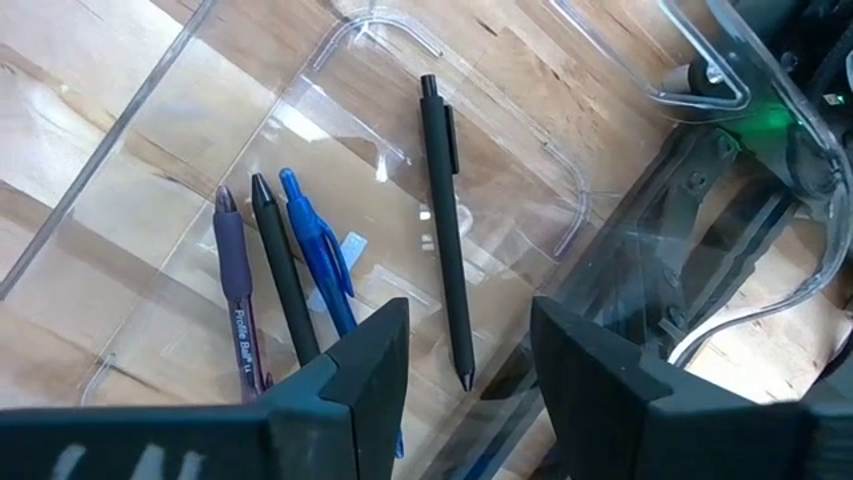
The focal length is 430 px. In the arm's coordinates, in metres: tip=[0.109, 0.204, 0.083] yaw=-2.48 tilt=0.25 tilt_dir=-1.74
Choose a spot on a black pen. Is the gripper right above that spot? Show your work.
Black pen: pixel (444, 228)
Where the gripper would land: (420, 242)
Error right in the image ≈ 0.011 m
Error up in the image ≈ 0.007 m
Image right, in the arm's axes = (cos(yaw), sin(yaw)) = (cos(-2.48), sin(-2.48)) = (-0.789, -0.614)
Image up, in the arm's axes = (-sin(yaw), cos(yaw)) = (0.614, -0.789)
Move = error right × image right + error up × image up = 0.011 × (-0.789, -0.614) + 0.007 × (0.614, -0.789) = (-0.004, -0.012) m
Goal = tip + move = (0.109, 0.204) + (-0.004, -0.012) = (0.105, 0.192) m
Distance to move = √((-0.004)² + (-0.012)²) = 0.013 m
Lined up (within 0.02 m)? 0.013 < 0.02, so yes
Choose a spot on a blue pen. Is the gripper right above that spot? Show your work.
Blue pen: pixel (313, 254)
Where the gripper would land: (420, 242)
Error right in the image ≈ -0.047 m
Error up in the image ≈ 0.000 m
Image right, in the arm's axes = (cos(yaw), sin(yaw)) = (cos(-2.48), sin(-2.48)) = (-0.789, -0.614)
Image up, in the arm's axes = (-sin(yaw), cos(yaw)) = (0.614, -0.789)
Move = error right × image right + error up × image up = -0.047 × (-0.789, -0.614) + 0.000 × (0.614, -0.789) = (0.037, 0.029) m
Goal = tip + move = (0.109, 0.204) + (0.037, 0.029) = (0.146, 0.233) m
Distance to move = √(0.037² + 0.029²) = 0.047 m
Lined up (within 0.02 m)? 0.047 ≥ 0.02, so no
